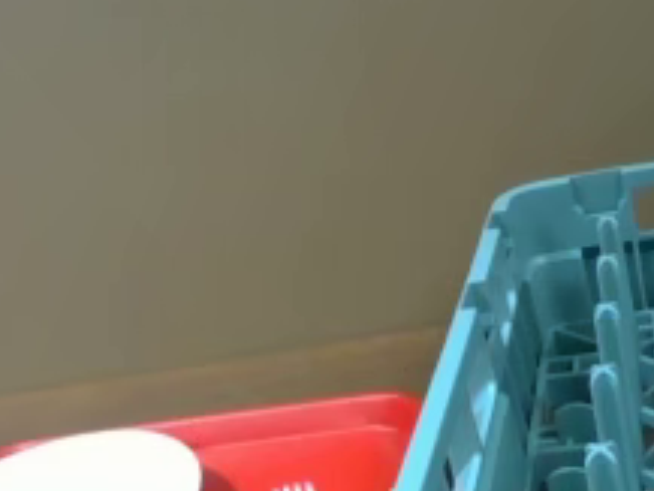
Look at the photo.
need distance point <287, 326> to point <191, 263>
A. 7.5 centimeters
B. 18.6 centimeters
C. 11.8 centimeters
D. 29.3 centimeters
A
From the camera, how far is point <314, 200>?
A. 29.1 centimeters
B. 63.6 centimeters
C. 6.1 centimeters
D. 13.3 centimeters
B
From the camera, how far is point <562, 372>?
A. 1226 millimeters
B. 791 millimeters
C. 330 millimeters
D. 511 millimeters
D
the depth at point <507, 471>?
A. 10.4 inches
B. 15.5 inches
B
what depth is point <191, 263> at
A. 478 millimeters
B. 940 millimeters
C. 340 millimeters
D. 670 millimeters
D
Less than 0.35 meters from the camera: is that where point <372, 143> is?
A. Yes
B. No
B
